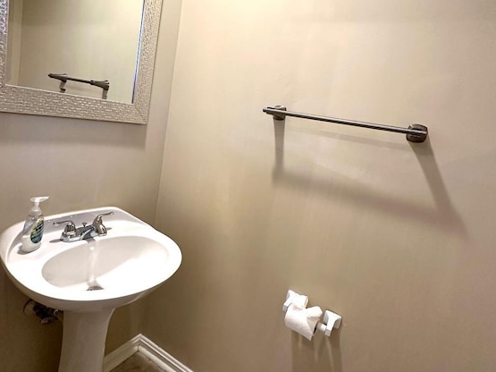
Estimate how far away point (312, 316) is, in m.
1.050
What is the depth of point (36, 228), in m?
0.934
